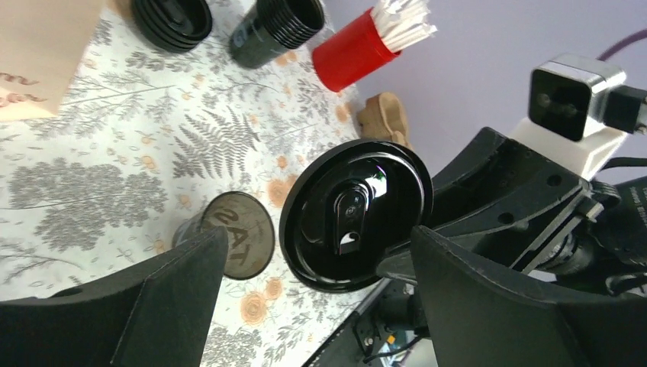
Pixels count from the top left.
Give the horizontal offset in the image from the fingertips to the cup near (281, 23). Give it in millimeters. Left by 56 millimeters
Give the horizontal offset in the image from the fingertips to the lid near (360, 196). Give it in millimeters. Right by 21 millimeters
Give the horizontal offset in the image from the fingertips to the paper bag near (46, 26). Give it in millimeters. Left by 178 millimeters
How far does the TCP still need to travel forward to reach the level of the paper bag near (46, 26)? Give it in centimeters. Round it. 13 centimeters
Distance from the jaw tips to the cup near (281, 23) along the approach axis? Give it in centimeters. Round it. 37 centimeters
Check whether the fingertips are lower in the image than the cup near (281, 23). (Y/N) Y
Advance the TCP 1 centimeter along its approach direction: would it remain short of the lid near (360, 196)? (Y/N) Y
